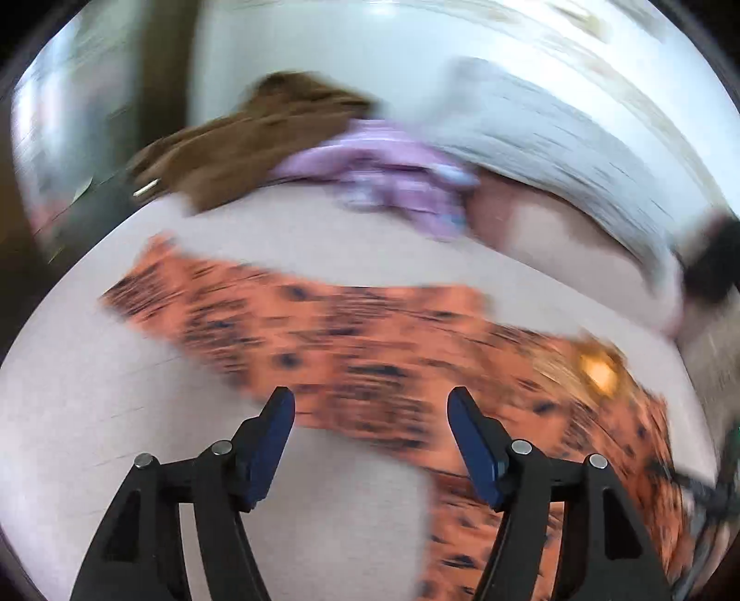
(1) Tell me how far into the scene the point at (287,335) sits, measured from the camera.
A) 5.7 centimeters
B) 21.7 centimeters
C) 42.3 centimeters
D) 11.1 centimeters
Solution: B
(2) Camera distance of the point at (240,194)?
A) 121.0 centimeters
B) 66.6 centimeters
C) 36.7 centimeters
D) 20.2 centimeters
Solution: C
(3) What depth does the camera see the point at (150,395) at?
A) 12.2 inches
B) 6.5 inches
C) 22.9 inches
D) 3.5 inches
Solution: B
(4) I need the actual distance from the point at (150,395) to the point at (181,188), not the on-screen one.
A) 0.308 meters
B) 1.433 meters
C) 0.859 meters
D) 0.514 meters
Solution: A
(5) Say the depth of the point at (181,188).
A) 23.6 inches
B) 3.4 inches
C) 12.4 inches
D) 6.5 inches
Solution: C
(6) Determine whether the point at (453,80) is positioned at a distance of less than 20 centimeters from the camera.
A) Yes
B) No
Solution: B
